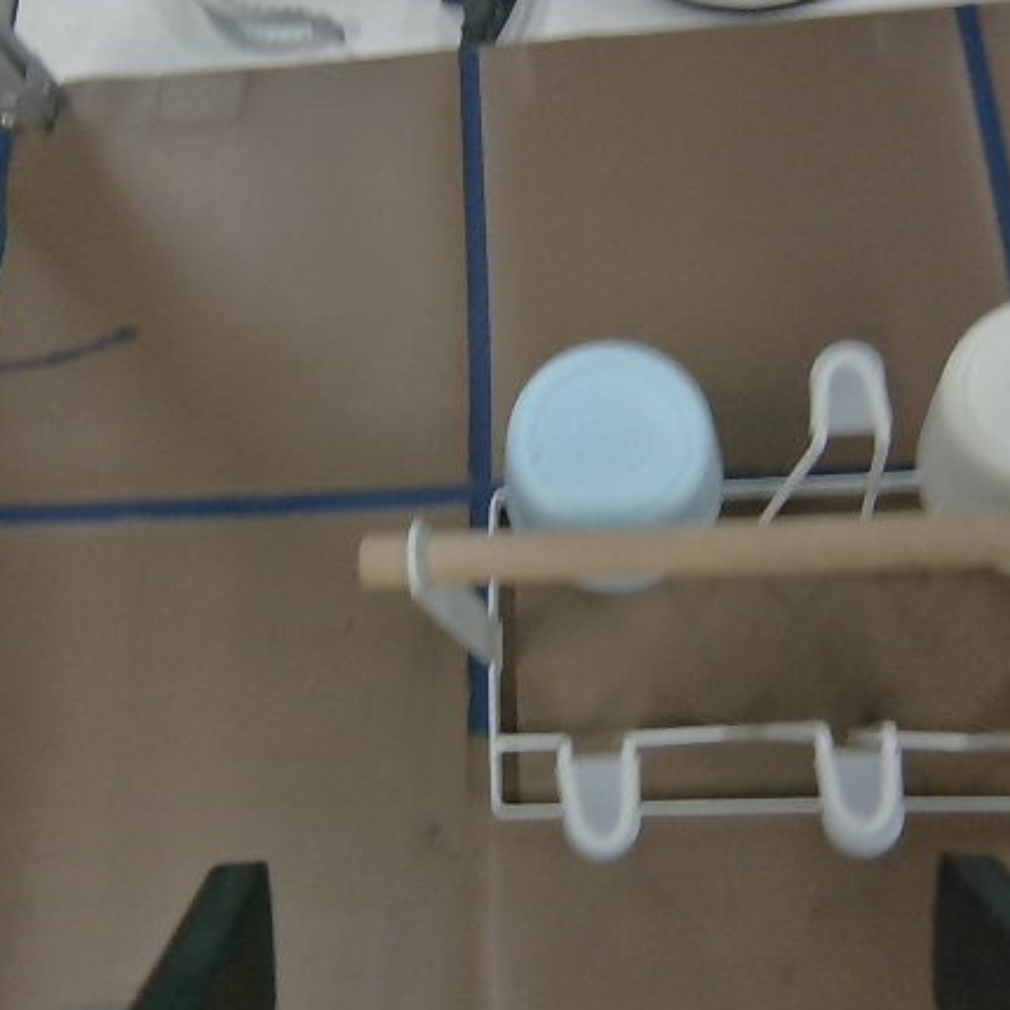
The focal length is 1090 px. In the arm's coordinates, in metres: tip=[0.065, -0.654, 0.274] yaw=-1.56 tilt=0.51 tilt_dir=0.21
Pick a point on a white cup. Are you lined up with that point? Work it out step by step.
White cup: pixel (614, 449)
Going straight down, the gripper lands at: (639, 914)
Error right in the picture ~ 0.003 m
Error up in the picture ~ 0.115 m
Picture right, in the arm's axes = (cos(yaw), sin(yaw)) = (cos(-1.56), sin(-1.56)) = (0.011, -1.000)
Picture up, in the arm's axes = (-sin(yaw), cos(yaw)) = (1.000, 0.011)
Move = error right * picture right + error up * picture up = 0.003 * (0.011, -1.000) + 0.115 * (1.000, 0.011) = (0.115, -0.002) m
Goal = tip + move = (0.065, -0.654) + (0.115, -0.002) = (0.180, -0.656) m
Distance to move = sqrt(0.115**2 + (-0.002)**2) = 0.115 m
Lined up (within 0.02 m)? 0.115 >= 0.02, so no
